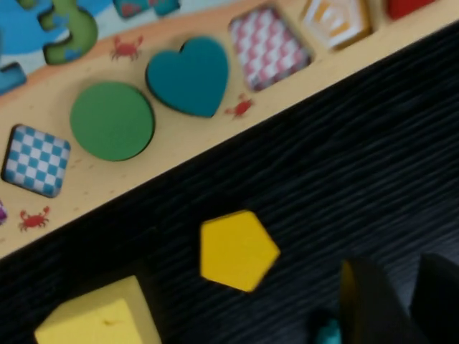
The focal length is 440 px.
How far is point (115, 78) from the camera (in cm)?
20.8
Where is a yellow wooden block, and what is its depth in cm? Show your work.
Pixel: (239, 251)
Endpoints: (240, 211), (240, 289)
Size in the image = 289 − 211 = 78 px
True size ≈ 3.4 cm
Distance = focal length × true size ÷ size in the image = 440 × 3.4 ÷ 78 = 19.2 cm
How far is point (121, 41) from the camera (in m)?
0.210
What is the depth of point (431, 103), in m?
0.226
